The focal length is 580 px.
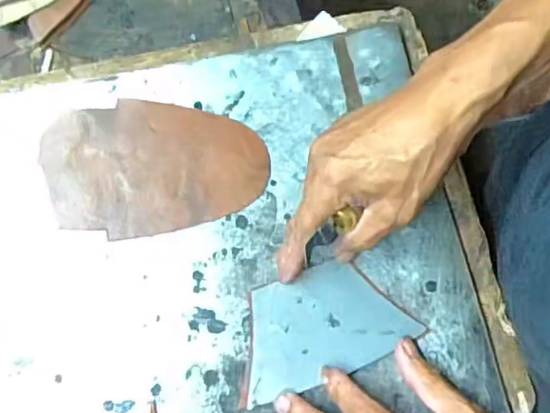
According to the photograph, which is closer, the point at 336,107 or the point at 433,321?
the point at 433,321

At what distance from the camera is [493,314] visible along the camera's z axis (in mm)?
399

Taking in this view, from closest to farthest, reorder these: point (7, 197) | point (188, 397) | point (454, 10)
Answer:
1. point (188, 397)
2. point (7, 197)
3. point (454, 10)

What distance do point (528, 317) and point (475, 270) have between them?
0.189ft

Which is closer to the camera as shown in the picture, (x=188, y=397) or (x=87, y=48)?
(x=188, y=397)

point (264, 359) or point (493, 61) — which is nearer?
point (493, 61)

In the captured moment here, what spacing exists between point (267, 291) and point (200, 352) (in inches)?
2.36

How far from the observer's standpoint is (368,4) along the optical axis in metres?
1.642

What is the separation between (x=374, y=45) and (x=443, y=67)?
11.6cm

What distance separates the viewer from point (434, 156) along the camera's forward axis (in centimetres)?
33.5

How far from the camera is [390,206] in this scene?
346 millimetres

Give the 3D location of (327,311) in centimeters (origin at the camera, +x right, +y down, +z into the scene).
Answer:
(3.5, 7.1, 39.1)

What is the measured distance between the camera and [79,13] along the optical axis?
49.1 cm

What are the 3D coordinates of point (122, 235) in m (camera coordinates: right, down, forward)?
(-0.107, 0.020, 0.408)

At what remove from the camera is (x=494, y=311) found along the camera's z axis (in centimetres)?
40.1

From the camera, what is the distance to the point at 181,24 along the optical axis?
1.620 ft

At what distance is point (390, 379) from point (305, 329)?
0.065m

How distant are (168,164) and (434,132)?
0.627ft

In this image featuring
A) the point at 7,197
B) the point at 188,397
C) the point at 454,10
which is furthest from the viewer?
the point at 454,10

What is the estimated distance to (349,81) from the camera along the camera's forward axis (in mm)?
440

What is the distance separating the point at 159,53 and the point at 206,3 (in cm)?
8.2

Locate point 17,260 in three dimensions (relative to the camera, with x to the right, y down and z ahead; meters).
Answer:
(-0.178, 0.037, 0.402)

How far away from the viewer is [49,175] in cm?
42.0
